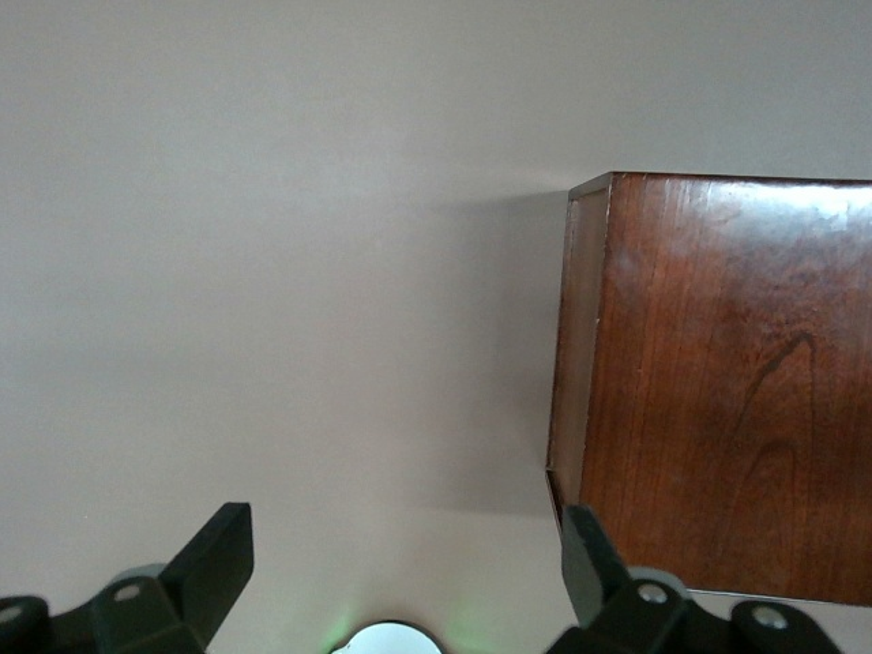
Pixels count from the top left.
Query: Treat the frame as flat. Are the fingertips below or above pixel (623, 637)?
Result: above
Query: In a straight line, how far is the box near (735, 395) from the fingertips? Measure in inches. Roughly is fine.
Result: 14
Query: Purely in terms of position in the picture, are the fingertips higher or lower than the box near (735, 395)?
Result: lower
